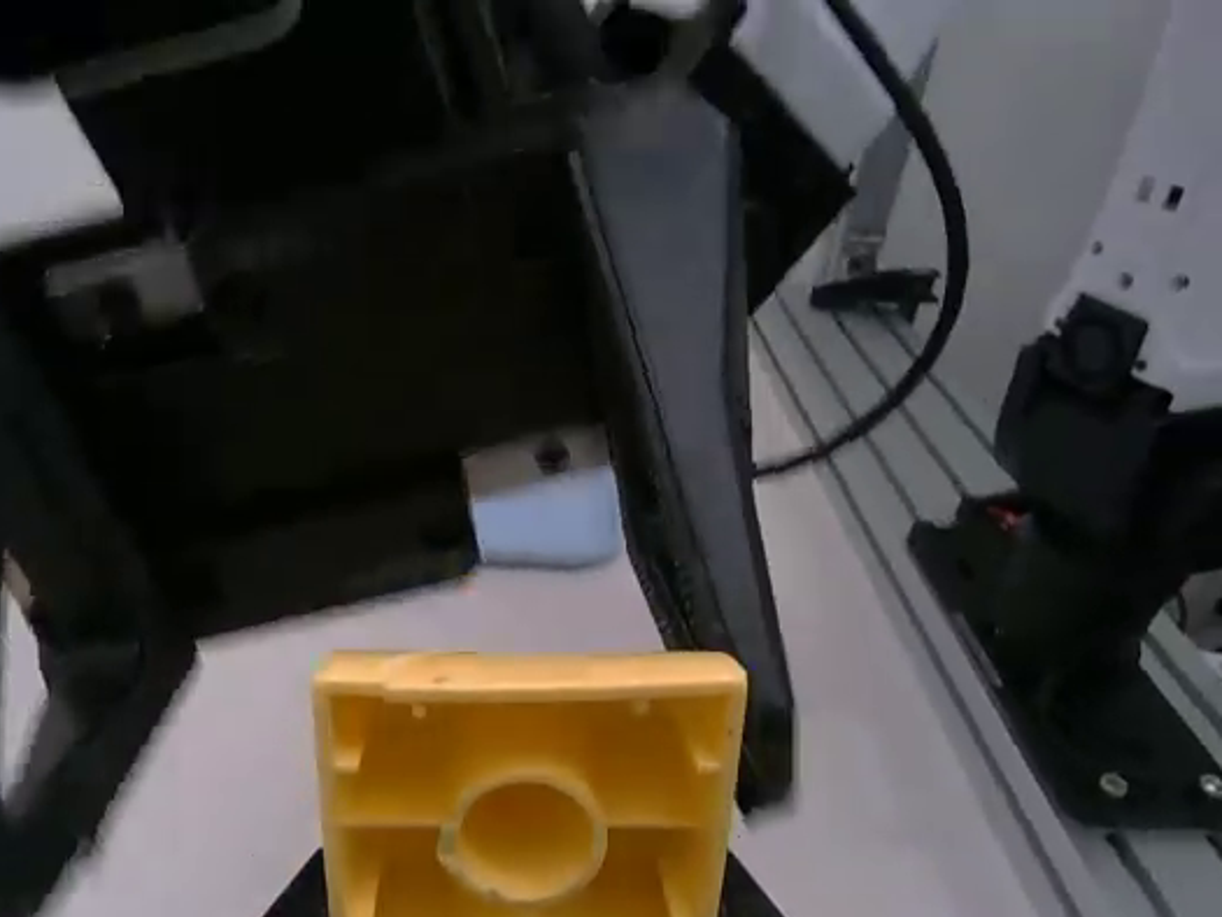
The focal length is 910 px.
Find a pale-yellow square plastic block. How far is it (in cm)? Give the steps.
Location: (527, 808)
Edge pixels: (329, 885), (720, 885)
Apparent size = 720 - 329 = 391 px
True size ~ 3.1 cm
Distance = focal length * true size / apparent size = 910 * 3.1 / 391 = 7.2 cm
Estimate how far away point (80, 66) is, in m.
0.104
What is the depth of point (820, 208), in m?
0.218
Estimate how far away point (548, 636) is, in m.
0.504
